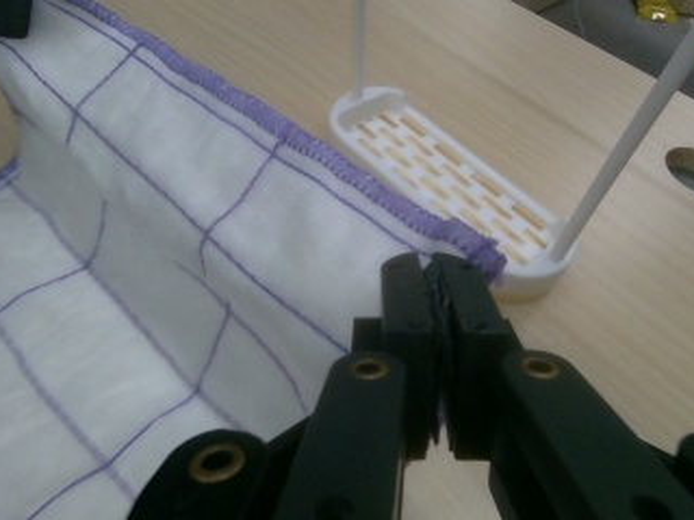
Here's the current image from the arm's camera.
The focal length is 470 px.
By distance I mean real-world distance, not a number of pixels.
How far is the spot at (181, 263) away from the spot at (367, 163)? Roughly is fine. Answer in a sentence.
The straight-line distance between the spot at (181, 263) and the spot at (367, 163) is 12 cm.
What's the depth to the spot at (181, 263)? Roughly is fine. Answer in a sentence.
The range from the camera to the spot at (181, 263) is 18 cm.
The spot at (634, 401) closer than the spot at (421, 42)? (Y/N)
Y
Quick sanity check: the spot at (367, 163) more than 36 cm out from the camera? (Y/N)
N
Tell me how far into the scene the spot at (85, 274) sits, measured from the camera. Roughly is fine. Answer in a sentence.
From the lens, the spot at (85, 274) is about 24 cm away.
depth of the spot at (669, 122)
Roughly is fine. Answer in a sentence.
In camera coordinates, the spot at (669, 122) has a depth of 34 cm.
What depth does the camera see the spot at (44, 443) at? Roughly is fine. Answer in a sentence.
The spot at (44, 443) appears at a camera distance of 19 cm.
